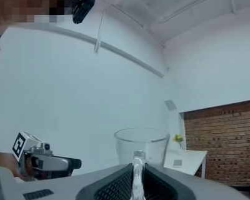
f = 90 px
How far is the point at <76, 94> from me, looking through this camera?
0.76 meters
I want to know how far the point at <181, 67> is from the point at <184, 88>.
0.43 meters
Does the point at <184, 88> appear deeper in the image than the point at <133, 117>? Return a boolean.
true
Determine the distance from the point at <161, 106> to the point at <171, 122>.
0.36 meters
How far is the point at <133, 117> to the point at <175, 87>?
1.07 meters
